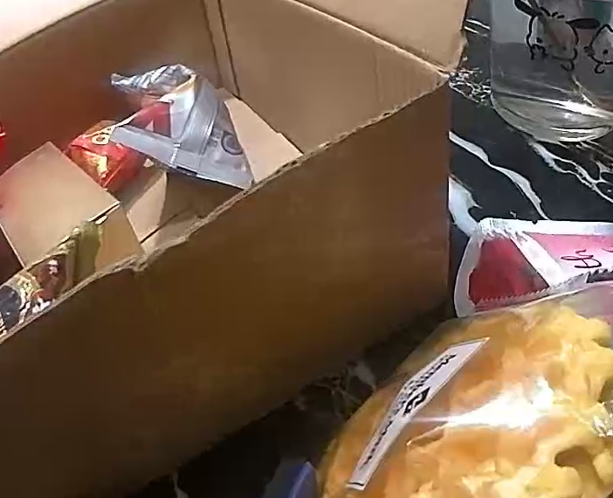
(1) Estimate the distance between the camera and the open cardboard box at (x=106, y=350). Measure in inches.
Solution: 4 in
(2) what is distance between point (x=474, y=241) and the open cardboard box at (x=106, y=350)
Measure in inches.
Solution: 6 in
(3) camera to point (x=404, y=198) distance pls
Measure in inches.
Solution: 6 in
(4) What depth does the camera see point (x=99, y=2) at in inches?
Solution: 11 in
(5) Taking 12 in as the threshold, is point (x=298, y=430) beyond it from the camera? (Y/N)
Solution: N
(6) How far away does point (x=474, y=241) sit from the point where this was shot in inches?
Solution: 8 in
